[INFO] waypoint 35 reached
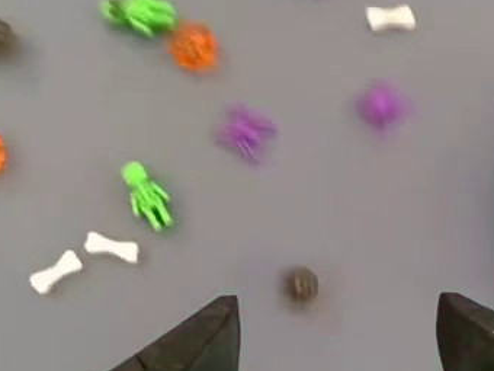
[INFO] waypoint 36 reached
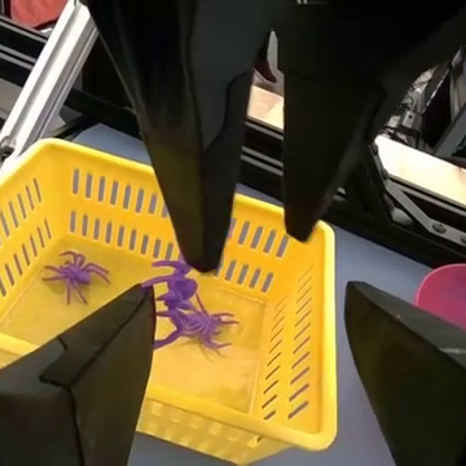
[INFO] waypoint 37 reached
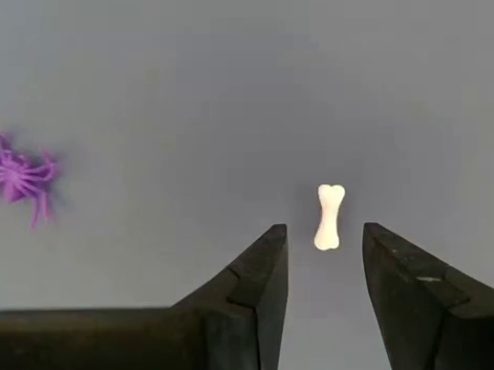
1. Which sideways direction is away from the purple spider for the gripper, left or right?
right
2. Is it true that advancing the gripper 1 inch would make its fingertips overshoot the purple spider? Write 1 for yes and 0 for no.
1
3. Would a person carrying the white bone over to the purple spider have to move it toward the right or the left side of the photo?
left
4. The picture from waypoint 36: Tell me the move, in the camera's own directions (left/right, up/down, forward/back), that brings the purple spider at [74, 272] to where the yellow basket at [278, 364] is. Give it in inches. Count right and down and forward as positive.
[+4.0, +1.5, -1.2]
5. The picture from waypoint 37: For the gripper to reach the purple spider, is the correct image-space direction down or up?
up
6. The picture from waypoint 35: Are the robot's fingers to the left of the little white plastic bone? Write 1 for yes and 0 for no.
0
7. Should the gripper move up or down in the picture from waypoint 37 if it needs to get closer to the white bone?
up
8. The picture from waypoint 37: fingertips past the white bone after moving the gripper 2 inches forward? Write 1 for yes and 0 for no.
1
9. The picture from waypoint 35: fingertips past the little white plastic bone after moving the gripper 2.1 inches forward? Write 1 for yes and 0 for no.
0
